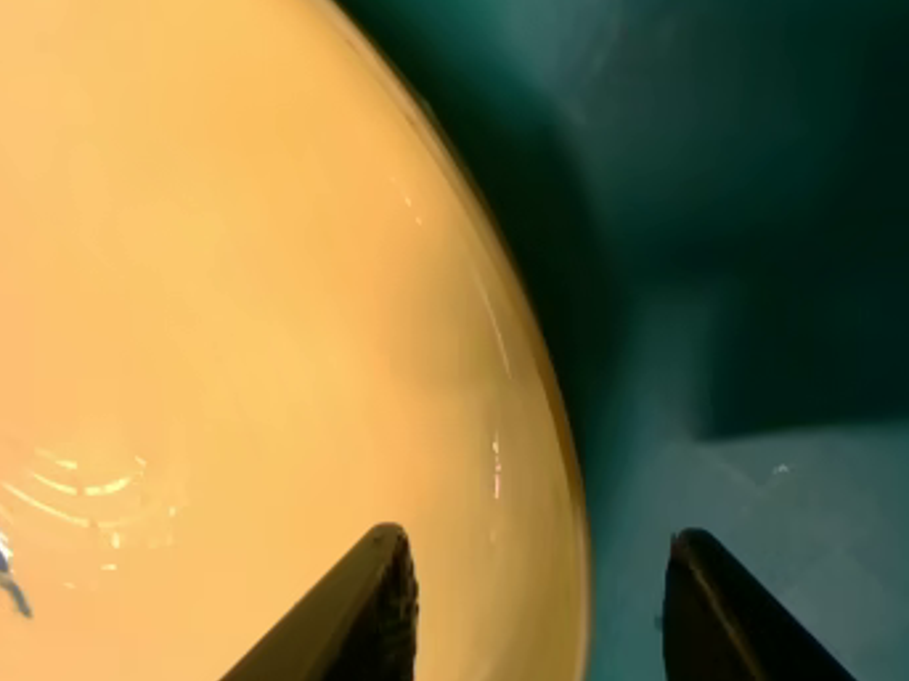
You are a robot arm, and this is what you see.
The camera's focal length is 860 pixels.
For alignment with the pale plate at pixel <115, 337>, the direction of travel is left.
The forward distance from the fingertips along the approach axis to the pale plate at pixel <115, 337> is 4.0 centimetres.
